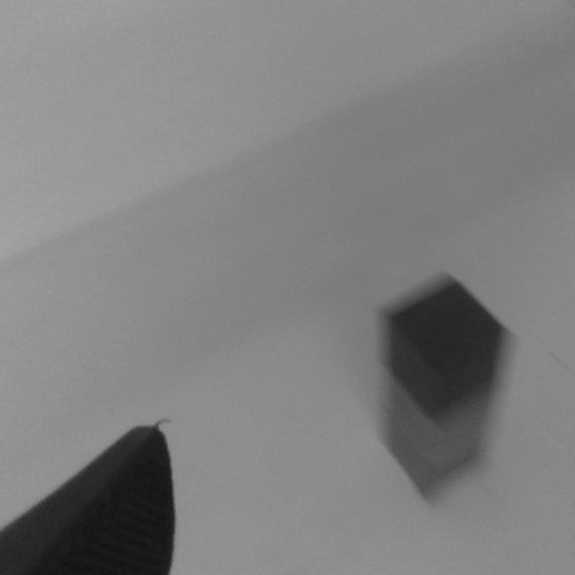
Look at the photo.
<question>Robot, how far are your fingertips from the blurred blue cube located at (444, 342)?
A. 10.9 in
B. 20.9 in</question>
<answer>A. 10.9 in</answer>
